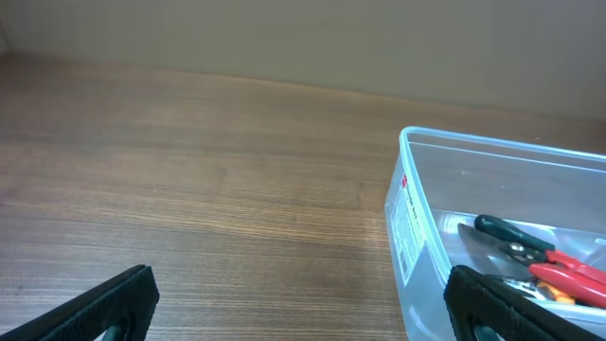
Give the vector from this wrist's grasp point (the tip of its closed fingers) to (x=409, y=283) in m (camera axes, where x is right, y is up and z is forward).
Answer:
(0.084, -0.055, 0.148)

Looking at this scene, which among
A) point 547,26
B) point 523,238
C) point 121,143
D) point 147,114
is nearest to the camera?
point 523,238

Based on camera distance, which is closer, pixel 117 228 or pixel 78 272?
pixel 78 272

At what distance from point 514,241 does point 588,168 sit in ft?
0.356

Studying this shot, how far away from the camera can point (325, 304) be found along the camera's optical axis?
0.255 metres

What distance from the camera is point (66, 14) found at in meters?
0.527

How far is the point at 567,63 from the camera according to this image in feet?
1.880

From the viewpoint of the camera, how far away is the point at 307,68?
1.916ft

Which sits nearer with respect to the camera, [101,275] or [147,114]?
[101,275]

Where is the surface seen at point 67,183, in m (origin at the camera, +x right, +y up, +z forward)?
(-0.253, -0.013, 0.326)

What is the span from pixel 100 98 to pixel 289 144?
1.001 ft

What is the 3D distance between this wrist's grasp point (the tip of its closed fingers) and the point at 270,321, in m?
0.167

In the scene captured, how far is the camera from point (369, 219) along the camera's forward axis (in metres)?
0.338

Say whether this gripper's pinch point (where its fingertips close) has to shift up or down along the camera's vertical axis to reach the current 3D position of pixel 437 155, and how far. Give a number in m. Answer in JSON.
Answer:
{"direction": "up", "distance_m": 0.050}

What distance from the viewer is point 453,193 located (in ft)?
1.126

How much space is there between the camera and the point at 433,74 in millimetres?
589

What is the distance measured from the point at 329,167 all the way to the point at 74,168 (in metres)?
0.300

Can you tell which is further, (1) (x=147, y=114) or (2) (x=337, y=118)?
(2) (x=337, y=118)

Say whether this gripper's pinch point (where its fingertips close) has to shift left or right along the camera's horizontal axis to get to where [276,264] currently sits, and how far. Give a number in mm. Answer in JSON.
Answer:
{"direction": "left", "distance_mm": 25}

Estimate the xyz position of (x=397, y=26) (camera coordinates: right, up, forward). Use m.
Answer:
(0.162, 0.254, 0.533)

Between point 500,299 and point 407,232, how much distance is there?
0.190 metres

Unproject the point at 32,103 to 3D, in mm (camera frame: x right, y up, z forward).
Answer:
(-389, 97, 436)

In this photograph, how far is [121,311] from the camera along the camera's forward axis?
0.078 metres

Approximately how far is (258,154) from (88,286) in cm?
22.8

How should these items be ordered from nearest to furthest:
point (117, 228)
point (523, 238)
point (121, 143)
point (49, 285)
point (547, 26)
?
point (49, 285) → point (117, 228) → point (523, 238) → point (121, 143) → point (547, 26)

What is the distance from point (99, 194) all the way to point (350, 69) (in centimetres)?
45.8

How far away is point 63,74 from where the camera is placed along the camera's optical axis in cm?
51.7
